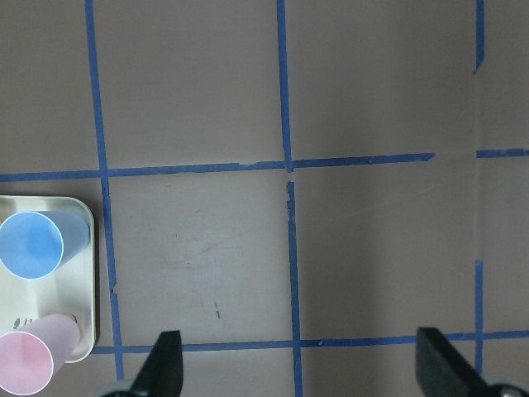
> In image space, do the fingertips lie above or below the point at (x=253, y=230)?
In the frame, the fingertips are below the point at (x=253, y=230).
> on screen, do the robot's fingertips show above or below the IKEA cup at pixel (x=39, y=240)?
The robot's fingertips appear below the IKEA cup at pixel (x=39, y=240) in the picture.
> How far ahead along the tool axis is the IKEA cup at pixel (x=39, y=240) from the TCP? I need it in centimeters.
Approx. 31.5 cm.
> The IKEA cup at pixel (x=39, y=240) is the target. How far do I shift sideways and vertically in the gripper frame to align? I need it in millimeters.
Move 299 mm to the left and 29 mm down.
